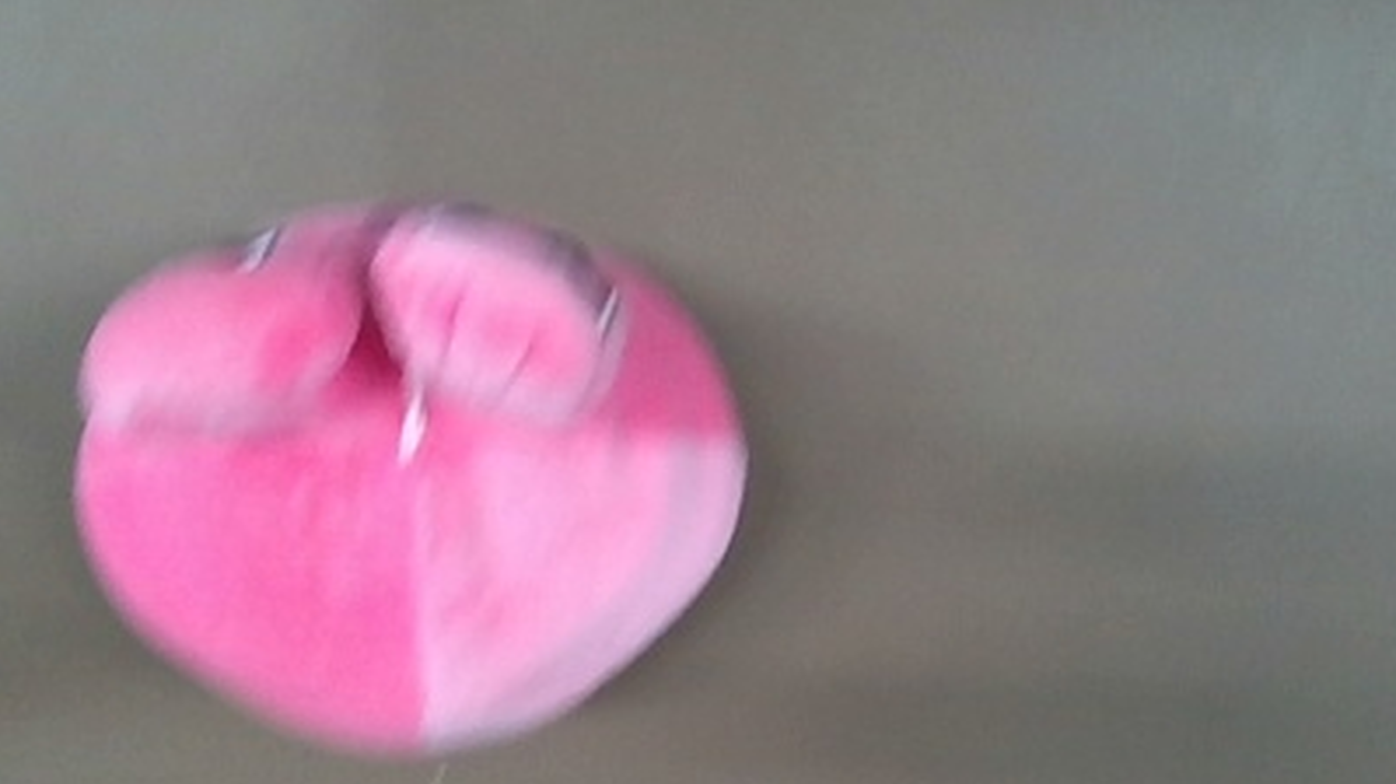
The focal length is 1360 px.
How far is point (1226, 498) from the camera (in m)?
0.470
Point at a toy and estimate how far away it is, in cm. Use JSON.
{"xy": [414, 456], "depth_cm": 31.4}
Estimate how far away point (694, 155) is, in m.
0.439
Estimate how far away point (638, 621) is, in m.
0.376
